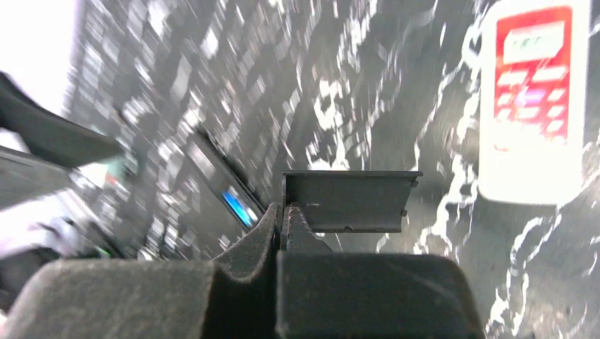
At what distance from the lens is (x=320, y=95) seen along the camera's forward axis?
29.7 cm

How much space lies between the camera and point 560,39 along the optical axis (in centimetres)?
19.0

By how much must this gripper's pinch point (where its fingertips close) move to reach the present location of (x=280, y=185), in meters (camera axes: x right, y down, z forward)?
(-0.013, -0.004, 0.175)

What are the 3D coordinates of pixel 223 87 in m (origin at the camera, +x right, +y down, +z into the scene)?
(-0.092, -0.102, 0.366)

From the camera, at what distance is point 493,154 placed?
21.2cm

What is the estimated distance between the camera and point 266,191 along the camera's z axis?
33.5 cm

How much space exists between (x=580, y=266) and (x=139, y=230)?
20.01 inches

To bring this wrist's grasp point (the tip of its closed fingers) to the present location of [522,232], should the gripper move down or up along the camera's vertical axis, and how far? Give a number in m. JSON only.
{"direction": "down", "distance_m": 0.025}

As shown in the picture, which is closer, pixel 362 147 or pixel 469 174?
pixel 469 174

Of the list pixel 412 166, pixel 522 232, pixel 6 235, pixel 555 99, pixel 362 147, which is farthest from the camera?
pixel 6 235

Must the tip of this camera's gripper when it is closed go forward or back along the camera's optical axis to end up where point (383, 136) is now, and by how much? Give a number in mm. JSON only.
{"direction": "forward", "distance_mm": 116}

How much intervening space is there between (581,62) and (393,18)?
5.29 inches

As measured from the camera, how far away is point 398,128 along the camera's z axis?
0.26 meters

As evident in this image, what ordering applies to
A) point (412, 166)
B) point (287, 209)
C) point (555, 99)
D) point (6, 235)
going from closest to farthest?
point (287, 209), point (555, 99), point (412, 166), point (6, 235)

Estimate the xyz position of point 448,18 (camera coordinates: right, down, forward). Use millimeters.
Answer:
(115, -120, 236)

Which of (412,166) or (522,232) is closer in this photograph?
(522,232)

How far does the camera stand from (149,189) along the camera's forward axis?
0.45 meters

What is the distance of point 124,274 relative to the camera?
3.2 centimetres

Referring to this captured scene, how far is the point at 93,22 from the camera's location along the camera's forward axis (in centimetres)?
52.9

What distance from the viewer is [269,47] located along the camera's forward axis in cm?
32.8

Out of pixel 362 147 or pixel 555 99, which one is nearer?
pixel 555 99

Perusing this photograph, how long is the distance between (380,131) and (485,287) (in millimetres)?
145

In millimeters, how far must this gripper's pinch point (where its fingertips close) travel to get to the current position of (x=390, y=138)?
149

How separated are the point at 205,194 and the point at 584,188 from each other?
35.8cm

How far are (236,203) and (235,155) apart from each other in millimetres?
58

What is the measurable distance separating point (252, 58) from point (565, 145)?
288 mm

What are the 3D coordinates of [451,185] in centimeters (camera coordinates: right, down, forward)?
(11.7, 1.0, 23.8)
